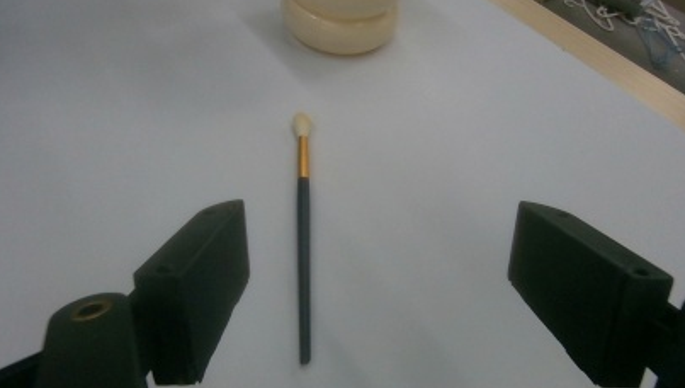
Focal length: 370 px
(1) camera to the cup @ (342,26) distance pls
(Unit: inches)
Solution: 11.2
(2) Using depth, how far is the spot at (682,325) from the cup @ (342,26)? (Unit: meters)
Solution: 0.275
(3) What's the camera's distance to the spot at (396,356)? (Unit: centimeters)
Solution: 18.5
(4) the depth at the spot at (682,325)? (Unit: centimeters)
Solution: 6.3
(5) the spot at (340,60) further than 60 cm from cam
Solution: No.
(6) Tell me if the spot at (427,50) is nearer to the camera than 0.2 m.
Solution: No.
